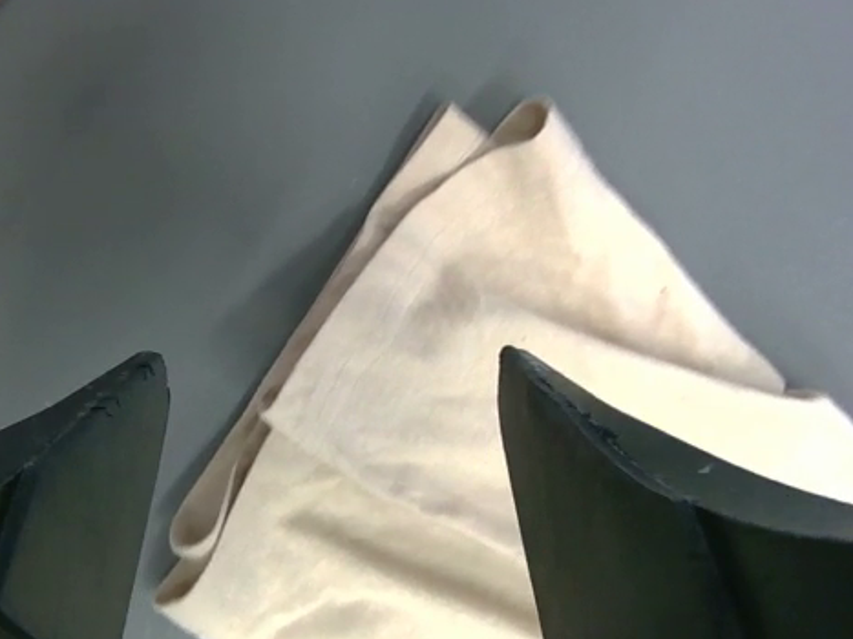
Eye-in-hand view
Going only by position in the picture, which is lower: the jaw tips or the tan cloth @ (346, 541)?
The tan cloth @ (346, 541)
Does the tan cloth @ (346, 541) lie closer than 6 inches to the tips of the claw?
Yes
